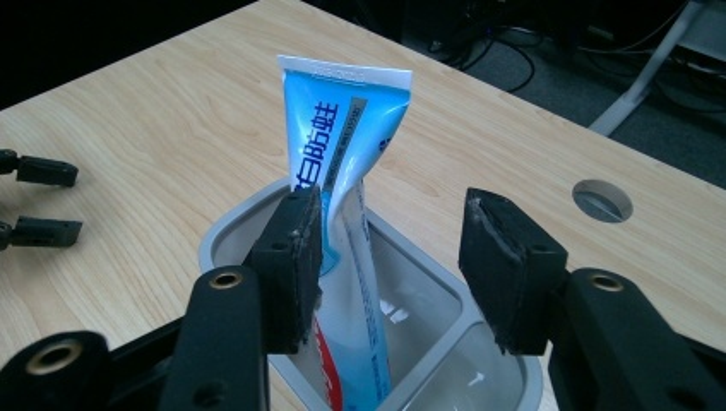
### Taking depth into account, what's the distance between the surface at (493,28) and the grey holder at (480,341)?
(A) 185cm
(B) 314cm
(A)

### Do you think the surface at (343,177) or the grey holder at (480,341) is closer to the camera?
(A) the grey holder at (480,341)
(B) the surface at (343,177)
(B)

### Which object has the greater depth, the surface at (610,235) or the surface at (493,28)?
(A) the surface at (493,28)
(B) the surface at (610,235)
(A)

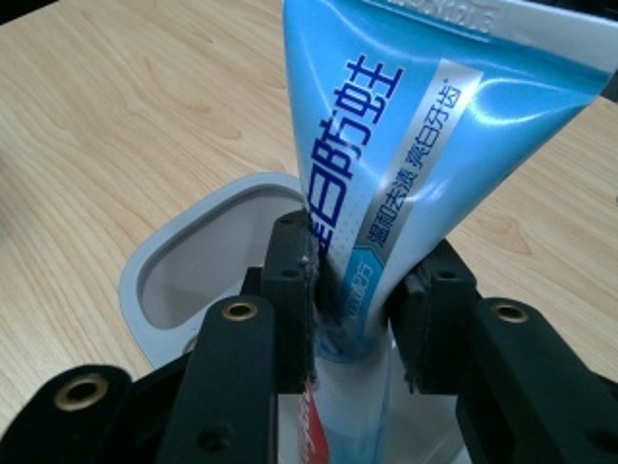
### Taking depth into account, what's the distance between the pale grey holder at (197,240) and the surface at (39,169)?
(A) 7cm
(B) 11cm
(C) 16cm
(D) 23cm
(D)

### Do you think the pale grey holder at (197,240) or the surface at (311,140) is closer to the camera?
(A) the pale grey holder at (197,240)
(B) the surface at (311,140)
(B)

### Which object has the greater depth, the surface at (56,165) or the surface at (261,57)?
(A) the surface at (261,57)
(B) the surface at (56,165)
(A)

